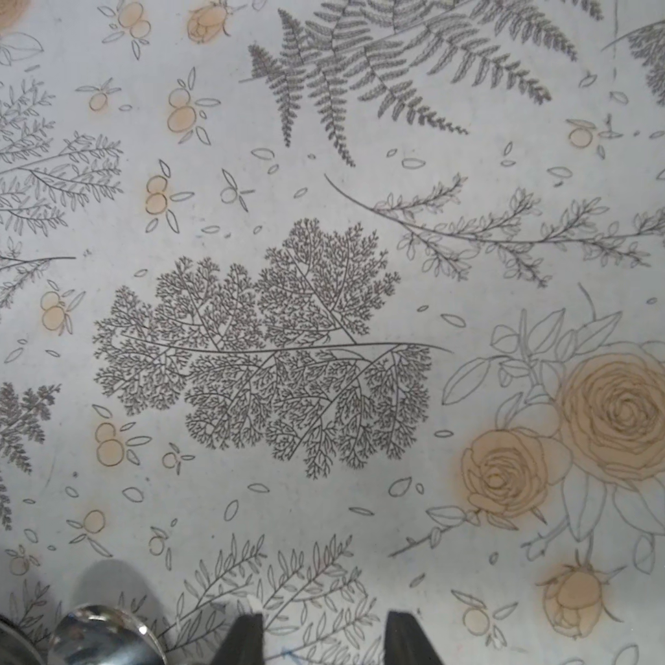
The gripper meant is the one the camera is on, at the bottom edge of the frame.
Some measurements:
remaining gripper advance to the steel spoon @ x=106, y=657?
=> 24 millimetres
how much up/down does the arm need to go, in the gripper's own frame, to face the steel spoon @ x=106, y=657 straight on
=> 44 millimetres down
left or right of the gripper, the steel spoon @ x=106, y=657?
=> Left
